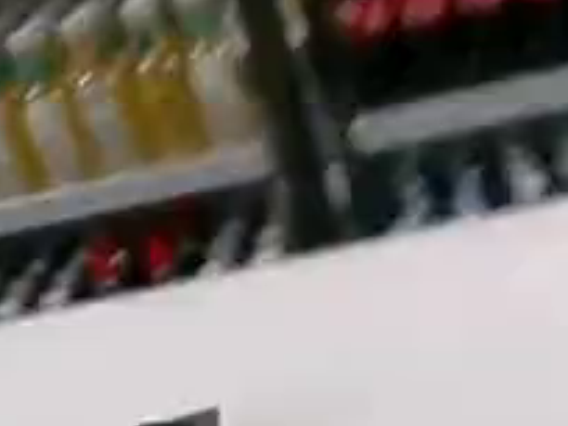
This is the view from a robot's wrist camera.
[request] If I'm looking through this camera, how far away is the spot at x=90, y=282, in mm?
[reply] 1280
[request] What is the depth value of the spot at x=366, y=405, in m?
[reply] 0.454
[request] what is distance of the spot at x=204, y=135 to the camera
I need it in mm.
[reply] 1150
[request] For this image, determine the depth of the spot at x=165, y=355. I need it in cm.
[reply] 56.2
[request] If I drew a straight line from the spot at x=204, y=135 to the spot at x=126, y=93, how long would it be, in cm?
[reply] 10.5
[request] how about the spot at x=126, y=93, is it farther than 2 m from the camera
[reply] No.
